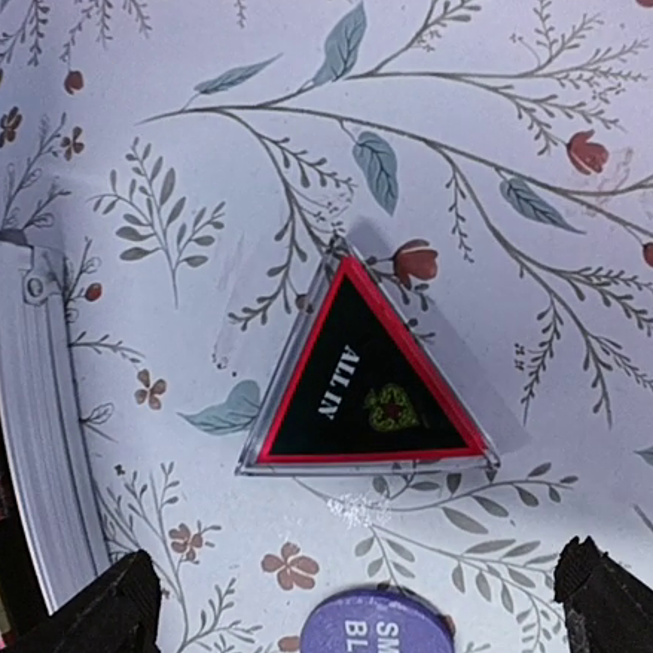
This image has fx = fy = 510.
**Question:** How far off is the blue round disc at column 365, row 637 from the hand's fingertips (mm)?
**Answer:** Around 51 mm, I'd say.

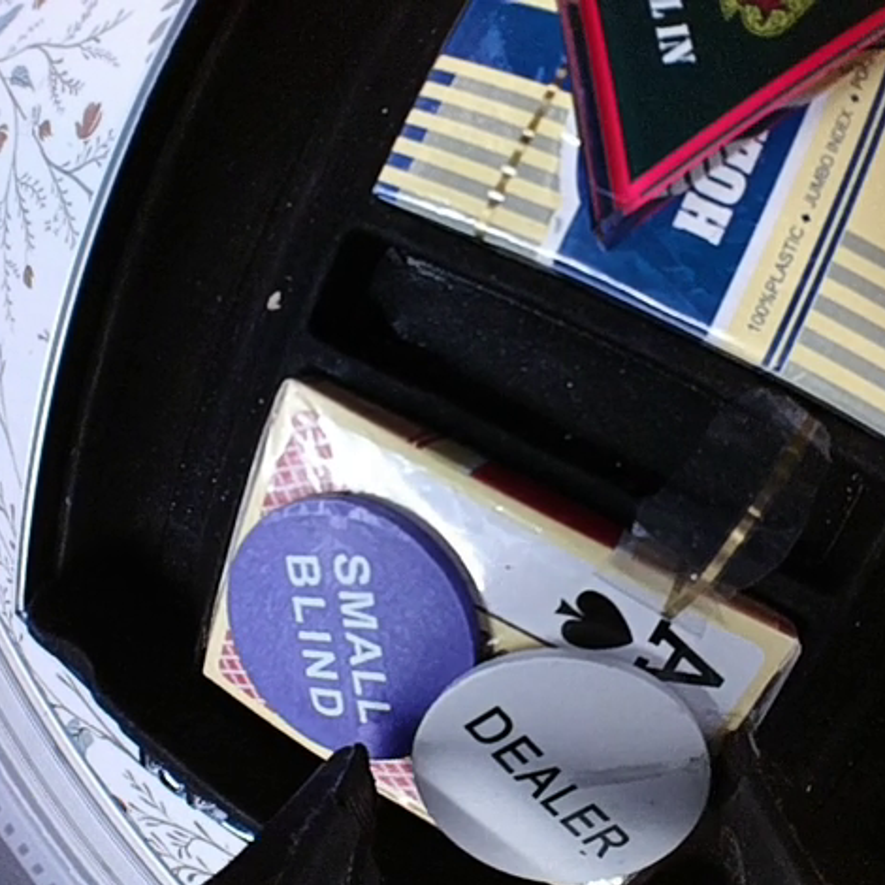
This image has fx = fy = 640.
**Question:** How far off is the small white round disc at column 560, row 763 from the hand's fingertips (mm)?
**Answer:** Around 7 mm, I'd say.

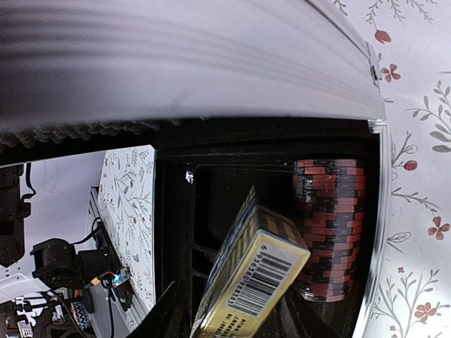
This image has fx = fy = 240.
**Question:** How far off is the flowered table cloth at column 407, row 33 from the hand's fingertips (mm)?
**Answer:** Around 173 mm, I'd say.

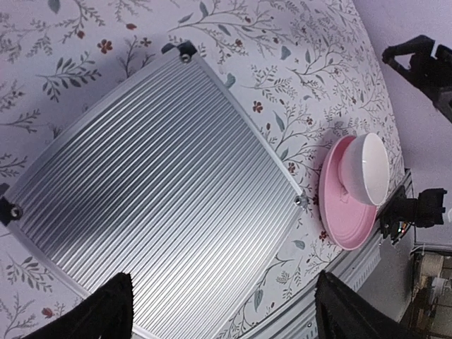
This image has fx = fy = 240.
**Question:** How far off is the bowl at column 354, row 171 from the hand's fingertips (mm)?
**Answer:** Around 300 mm, I'd say.

